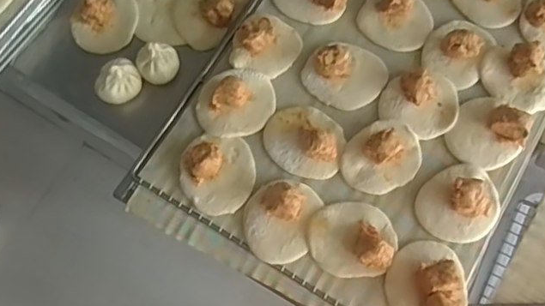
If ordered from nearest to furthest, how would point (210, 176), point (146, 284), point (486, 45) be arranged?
1. point (210, 176)
2. point (486, 45)
3. point (146, 284)

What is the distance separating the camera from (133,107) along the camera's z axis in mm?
703

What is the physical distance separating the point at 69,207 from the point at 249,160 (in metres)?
1.02

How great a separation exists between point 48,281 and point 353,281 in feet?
3.75

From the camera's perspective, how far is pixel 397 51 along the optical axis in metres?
0.68

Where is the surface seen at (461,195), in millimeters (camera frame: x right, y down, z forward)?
(209, 48, 586)

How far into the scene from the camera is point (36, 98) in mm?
1423

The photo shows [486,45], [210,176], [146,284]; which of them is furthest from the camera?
[146,284]

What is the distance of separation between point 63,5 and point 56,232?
91.7cm

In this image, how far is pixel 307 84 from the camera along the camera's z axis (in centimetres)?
66.1

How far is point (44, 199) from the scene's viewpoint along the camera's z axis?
57.87 inches

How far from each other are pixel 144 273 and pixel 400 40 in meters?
1.03

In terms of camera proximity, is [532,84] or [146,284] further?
[146,284]

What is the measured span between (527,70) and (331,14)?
0.25 meters

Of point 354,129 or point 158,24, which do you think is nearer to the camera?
point 354,129

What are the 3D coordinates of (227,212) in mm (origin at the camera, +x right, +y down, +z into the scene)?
(-53, 69, 614)

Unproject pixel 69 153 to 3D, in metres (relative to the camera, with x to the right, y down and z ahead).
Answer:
(-0.567, 0.002, 1.478)

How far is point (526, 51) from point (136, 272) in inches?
45.08

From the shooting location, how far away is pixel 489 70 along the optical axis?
663 mm

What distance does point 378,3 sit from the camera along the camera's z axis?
690 mm

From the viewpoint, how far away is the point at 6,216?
1.46 metres

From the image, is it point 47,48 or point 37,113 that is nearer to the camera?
point 47,48

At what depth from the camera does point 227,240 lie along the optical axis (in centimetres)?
61.0
